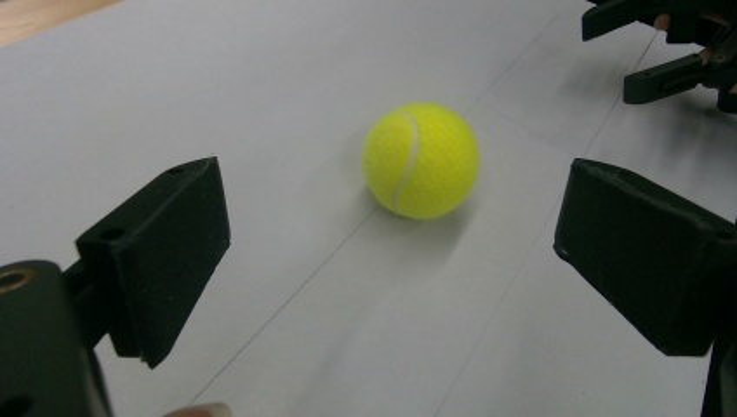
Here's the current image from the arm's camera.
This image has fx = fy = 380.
I'd like to know which is nearer the camera: the point at (197, 113) or the point at (310, 218).

point at (310, 218)

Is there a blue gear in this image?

No.

